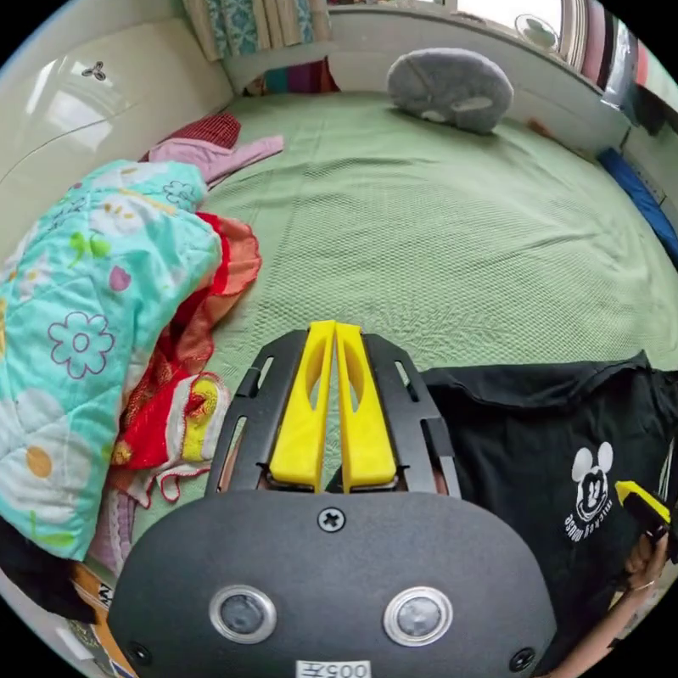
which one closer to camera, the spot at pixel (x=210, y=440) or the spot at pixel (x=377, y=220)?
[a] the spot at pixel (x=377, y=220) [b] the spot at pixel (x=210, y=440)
[b]
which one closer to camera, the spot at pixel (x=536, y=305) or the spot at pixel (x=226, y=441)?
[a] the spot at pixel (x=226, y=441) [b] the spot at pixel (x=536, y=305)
[a]
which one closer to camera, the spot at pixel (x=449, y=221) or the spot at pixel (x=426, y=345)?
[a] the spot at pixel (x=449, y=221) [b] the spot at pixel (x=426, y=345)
[b]
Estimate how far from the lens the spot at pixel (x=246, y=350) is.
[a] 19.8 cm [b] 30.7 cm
[b]
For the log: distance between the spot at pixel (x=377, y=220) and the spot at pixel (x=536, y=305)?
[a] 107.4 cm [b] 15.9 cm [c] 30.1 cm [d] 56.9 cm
[c]
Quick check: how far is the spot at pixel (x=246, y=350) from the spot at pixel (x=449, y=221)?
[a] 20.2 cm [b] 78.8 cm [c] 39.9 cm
[c]
